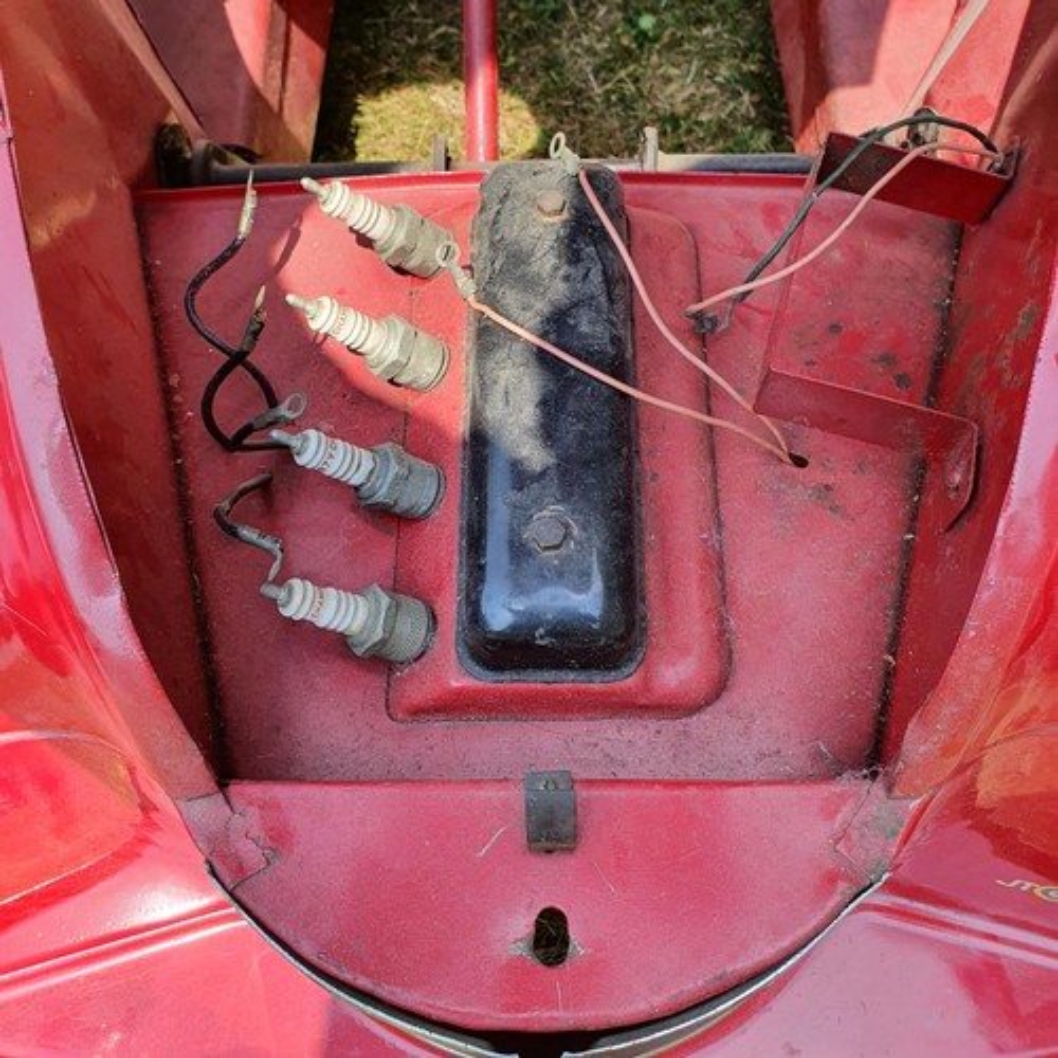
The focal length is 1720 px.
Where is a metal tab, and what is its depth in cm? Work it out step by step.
Pixel: (551, 811)
Endpoints: (549, 773), (551, 851)
Size in the image = sqrt((551 - 549)^2 + (851 - 773)^2) = 78 px
Actual size ≈ 2.5 cm
Distance = focal length * actual size / size in the image = 1720 * 2.5 / 78 = 55.1 cm
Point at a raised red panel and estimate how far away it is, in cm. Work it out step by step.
Pixel: (496, 889)
Endpoints: (242, 896), (864, 883)
Size in the image = sqrt((864 - 242)^2 + (896 - 883)^2) = 622 px
Actual size ≈ 20.0 cm
Distance = focal length * actual size / size in the image = 1720 * 20.0 / 622 = 55.3 cm
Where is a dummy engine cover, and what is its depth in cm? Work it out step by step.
Pixel: (549, 439)
Endpoints: (549, 163), (553, 680)
Size in the image = sqrt((553 - 549)^2 + (680 - 163)^2) = 517 px
Actual size ≈ 18.2 cm
Distance = focal length * actual size / size in the image = 1720 * 18.2 / 517 = 60.5 cm
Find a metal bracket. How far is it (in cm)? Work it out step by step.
Pixel: (915, 180)
Endpoints: (819, 157), (999, 197)
Size in the image = sqrt((999 - 819)^2 + (197 - 157)^2) = 184 px
Actual size ≈ 6.9 cm
Distance = focal length * actual size / size in the image = 1720 * 6.9 / 184 = 64.5 cm
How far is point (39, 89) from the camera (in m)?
0.622
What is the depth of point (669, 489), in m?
0.639
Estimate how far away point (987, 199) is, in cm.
64.4
